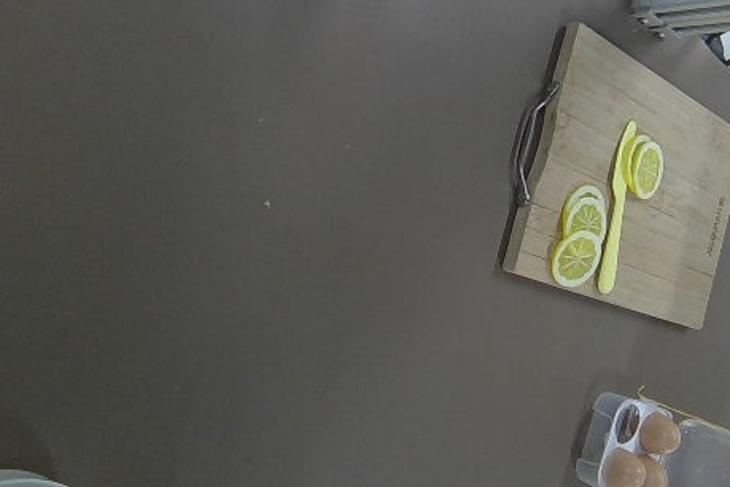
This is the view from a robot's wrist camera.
**Planning a pinch grasp on the egg at [659, 433]: how wide is it, in mm?**
41

**what is distance of the egg at [659, 433] to the camera
(Unit: mm)**
773

